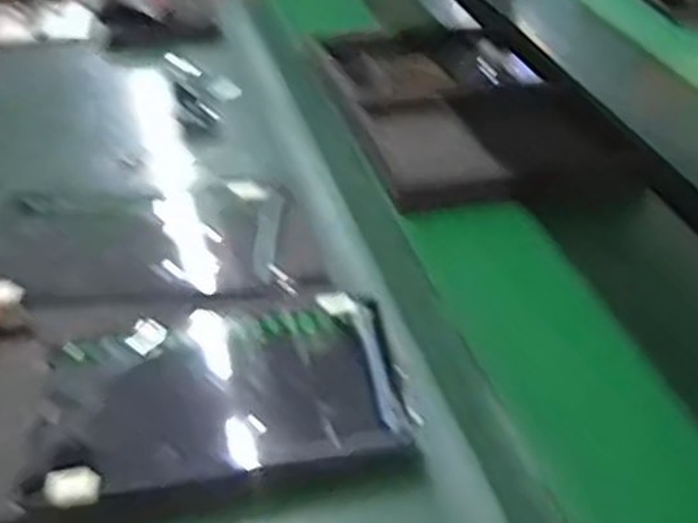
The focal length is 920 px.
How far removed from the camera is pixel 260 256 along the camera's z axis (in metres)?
0.821

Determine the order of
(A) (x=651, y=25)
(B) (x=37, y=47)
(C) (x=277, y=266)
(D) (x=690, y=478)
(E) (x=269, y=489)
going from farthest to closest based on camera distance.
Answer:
(A) (x=651, y=25)
(B) (x=37, y=47)
(D) (x=690, y=478)
(C) (x=277, y=266)
(E) (x=269, y=489)

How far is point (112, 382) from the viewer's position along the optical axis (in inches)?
27.41

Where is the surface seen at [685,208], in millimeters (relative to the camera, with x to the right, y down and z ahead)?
(349, -56, 914)

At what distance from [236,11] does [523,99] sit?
49.7cm

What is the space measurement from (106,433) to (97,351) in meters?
0.081

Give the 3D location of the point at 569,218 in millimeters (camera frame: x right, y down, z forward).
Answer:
(236, -46, 958)

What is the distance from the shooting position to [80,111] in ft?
3.981

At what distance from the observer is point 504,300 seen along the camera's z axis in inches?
38.85

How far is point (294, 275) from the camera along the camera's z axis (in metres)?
0.813

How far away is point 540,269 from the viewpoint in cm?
97.5

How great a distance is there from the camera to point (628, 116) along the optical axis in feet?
5.267

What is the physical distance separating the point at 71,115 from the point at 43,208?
0.274m

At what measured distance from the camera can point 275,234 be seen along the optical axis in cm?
85.9

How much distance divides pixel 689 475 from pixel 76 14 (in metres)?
1.038

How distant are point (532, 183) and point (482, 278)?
0.384ft

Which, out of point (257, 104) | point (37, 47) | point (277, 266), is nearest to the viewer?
point (277, 266)

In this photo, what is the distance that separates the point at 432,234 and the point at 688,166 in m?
0.750

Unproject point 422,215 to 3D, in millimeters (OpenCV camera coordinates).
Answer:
(80, -48, 980)

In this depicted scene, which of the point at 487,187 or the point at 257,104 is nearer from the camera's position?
the point at 487,187

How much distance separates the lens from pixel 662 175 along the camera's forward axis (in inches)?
36.10

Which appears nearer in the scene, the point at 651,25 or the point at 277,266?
the point at 277,266

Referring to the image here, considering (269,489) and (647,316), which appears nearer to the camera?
(269,489)
